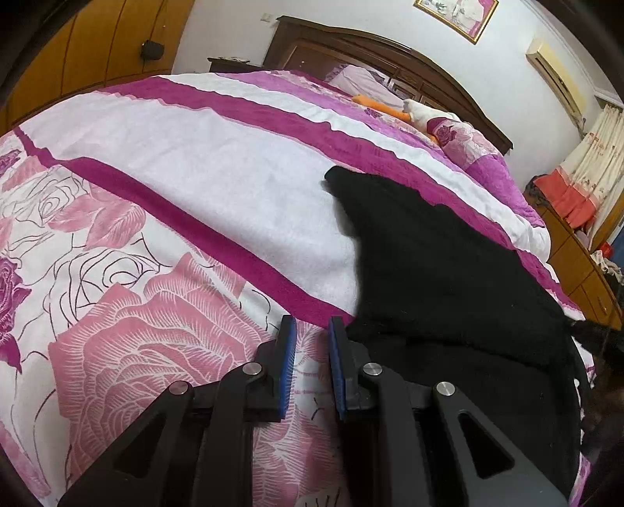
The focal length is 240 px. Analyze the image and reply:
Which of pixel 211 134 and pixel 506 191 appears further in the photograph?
pixel 506 191

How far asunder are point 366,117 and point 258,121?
0.674 m

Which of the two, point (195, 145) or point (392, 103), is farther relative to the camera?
point (392, 103)

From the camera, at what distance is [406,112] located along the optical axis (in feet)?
3.691

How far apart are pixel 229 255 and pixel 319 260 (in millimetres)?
51

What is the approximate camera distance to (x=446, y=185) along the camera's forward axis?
16.52 inches

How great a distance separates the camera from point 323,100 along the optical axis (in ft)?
2.469

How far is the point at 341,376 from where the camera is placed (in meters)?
0.074

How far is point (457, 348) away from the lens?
12.4 centimetres

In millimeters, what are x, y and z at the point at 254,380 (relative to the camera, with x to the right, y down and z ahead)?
(-18, 37, 67)

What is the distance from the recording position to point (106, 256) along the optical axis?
73 mm

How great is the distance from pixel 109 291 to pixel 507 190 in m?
1.075

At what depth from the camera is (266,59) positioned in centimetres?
132.3

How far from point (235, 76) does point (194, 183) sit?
2.649 ft

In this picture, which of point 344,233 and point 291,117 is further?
point 291,117

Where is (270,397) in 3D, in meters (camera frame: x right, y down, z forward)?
(-0.012, 0.041, 0.064)

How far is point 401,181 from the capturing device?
11.54 inches
